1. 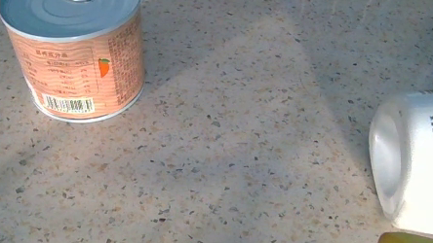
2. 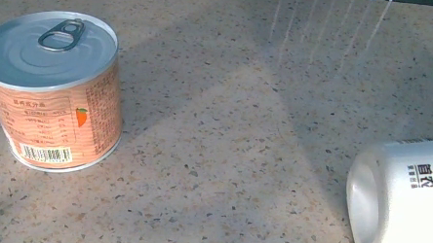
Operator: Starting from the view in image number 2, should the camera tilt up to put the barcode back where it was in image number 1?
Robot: no
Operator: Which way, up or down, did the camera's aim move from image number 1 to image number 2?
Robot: up
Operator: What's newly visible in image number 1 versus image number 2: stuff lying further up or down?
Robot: down
